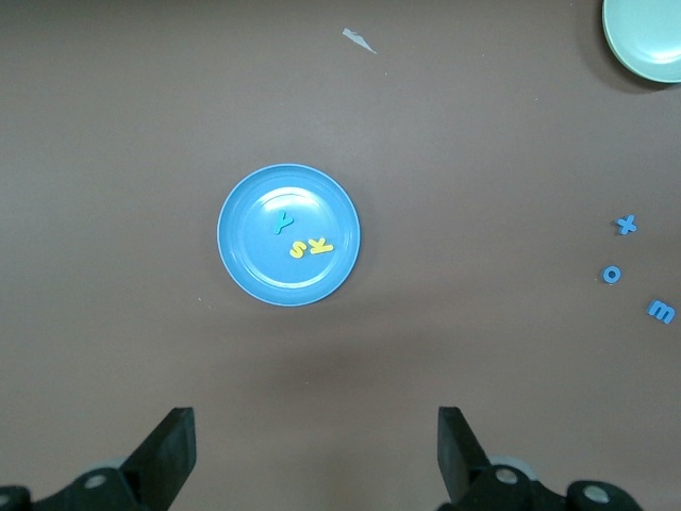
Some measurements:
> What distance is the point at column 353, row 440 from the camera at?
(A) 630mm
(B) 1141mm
(A) 630mm
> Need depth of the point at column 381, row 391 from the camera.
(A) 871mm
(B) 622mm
(B) 622mm
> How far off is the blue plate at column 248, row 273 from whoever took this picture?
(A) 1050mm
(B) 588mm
(B) 588mm
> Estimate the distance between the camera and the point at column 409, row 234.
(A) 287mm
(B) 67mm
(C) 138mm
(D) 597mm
(D) 597mm
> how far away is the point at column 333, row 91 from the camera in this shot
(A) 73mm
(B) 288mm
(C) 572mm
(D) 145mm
(C) 572mm
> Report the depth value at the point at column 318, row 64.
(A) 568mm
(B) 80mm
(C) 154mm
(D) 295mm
(A) 568mm
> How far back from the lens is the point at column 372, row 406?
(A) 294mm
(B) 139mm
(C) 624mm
(C) 624mm
